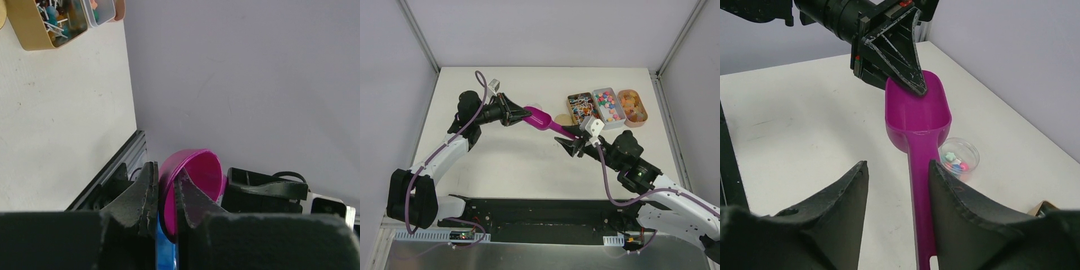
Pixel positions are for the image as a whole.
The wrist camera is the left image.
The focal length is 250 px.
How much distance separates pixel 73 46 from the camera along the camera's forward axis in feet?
1.514

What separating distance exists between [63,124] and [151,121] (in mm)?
458

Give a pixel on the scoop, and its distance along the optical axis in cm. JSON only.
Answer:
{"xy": [201, 172], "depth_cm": 15.3}

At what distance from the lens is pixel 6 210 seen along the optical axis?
319 mm

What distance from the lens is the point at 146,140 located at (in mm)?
918

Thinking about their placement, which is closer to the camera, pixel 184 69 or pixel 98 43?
pixel 98 43

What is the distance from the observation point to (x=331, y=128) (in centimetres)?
77.9

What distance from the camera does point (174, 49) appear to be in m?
0.769

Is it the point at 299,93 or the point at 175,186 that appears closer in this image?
the point at 175,186

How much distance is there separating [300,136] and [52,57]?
0.745 meters

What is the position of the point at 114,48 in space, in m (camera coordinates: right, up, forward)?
(-0.177, 0.232, 0.646)

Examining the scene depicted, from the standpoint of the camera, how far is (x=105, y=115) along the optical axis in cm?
60.8

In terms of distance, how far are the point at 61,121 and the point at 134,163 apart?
395 mm

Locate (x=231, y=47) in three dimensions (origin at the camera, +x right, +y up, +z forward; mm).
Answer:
(156, 264, 744)

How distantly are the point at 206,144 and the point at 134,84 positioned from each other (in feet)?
1.084

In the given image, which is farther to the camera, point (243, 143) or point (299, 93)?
point (243, 143)

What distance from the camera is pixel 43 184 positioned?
15.28 inches

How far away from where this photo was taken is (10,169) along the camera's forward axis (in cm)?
32.4
